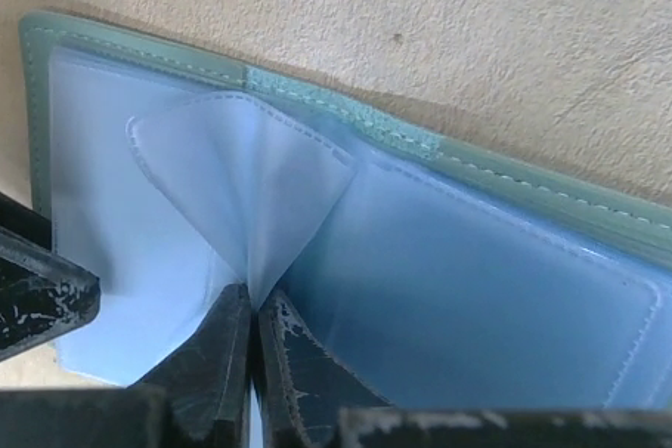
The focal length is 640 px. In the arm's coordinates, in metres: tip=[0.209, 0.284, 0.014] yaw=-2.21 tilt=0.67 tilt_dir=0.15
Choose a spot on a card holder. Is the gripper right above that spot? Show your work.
Card holder: at (504, 287)
Spot straight below the gripper: (258, 305)
Error right in the picture ≈ 0.052 m
Error up in the picture ≈ 0.017 m
Picture right, in the arm's axes = (cos(yaw), sin(yaw)) = (cos(-2.21), sin(-2.21)) = (-0.597, -0.803)
Picture up, in the arm's axes = (-sin(yaw), cos(yaw)) = (0.803, -0.597)
Move = error right · picture right + error up · picture up = 0.052 · (-0.597, -0.803) + 0.017 · (0.803, -0.597) = (-0.017, -0.052) m
Target = tip + move = (0.209, 0.284) + (-0.017, -0.052) = (0.192, 0.232) m
Length of the move = √((-0.017)² + (-0.052)²) = 0.055 m
Lined up (within 0.02 m)? 0.055 ≥ 0.02, so no
